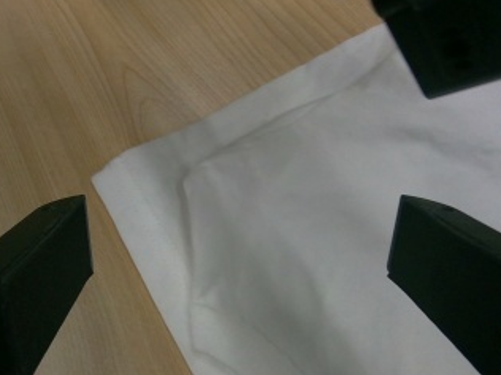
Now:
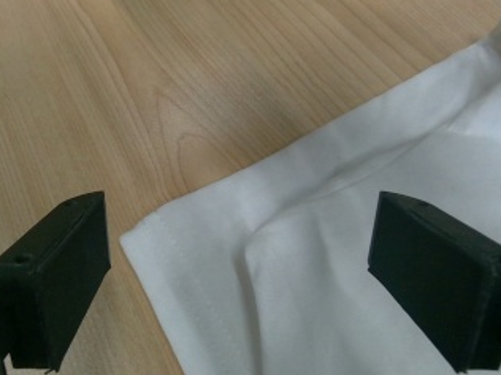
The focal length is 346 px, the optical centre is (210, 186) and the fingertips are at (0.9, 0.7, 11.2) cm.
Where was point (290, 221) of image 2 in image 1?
[222, 159]
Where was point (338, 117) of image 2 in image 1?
[269, 82]
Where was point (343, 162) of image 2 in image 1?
[269, 115]
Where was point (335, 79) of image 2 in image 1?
[270, 51]
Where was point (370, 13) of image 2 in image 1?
out of view
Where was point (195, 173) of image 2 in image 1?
[152, 128]
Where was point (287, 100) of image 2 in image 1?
[230, 69]
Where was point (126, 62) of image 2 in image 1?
[98, 41]
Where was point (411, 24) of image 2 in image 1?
[338, 4]
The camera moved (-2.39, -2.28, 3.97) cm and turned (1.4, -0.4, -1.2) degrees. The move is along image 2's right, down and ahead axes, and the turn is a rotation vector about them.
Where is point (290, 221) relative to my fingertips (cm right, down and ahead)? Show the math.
Same point in image 1: (222, 159)
Lens distortion: small
With the camera's turn undone = (222, 159) rotated by (-1.4, 0.4, 1.2) degrees = (225, 168)
Disparity in x = 225 − 290 = -65 px
Pixels from centre = 225 − 210 = 15 px
Depth = (focal length × move right − pixels from centre × move ahead) ÷ disparity = (346 × (-2.39) − 15 × 3.97) ÷ (-65) = (-826.94 − 59.55) ÷ (-65) = -886.49 ÷ (-65) = 13.6 cm
Right of the camera = (x − centre x) × depth ÷ focal length = (290 − 210) × 13.6 ÷ 346 = 3.1 cm
Down from the camera = (y − centre y) × depth ÷ focal length = (221 − 186) × 13.6 ÷ 346 = 1.4 cm
Offset = (right, down, depth) − fingertips = (3.1, 1.4, 13.6) − (0.9, 0.7, 11.2) = (2.2, 0.7, 2.4) cm
Would closing now pinch that exact spot? no
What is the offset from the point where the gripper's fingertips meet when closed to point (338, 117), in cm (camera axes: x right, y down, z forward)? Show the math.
Same point in image 1: (269, 82)
Lens distortion: small
With the camera's turn undone = (269, 82) rotated by (-1.4, 0.4, 1.2) degrees = (273, 92)
Disparity in x = 273 − 338 = -65 px
Pixels from centre = 273 − 210 = 63 px
Depth = (focal length × move right − pixels from centre × move ahead) ÷ disparity = (346 × (-2.39) − 63 × 3.97) ÷ (-65) = (-826.94 − 250.11) ÷ (-65) = -1077.05 ÷ (-65) = 16.6 cm
Right of the camera = (x − centre x) × depth ÷ focal length = (338 − 210) × 16.6 ÷ 346 = 6.1 cm
Down from the camera = (y − centre y) × depth ÷ focal length = (117 − 186) × 16.6 ÷ 346 = -3.3 cm
Offset = (right, down, depth) − fingertips = (6.1, -3.3, 16.6) − (0.9, 0.7, 11.2) = (5.2, -4.0, 5.4) cm
Would closing now pinch that exact spot? no
